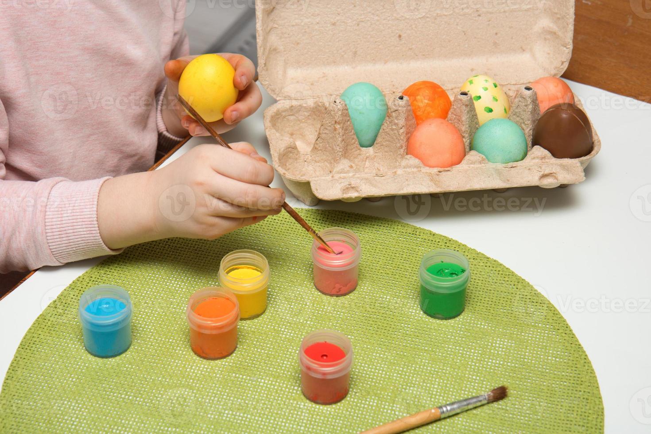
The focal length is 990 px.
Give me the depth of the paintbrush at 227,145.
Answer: 0.722 m.
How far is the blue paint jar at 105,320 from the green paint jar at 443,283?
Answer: 0.223 m.
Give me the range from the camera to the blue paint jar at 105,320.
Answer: 0.630 m.
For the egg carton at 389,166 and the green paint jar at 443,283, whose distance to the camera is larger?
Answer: The egg carton.
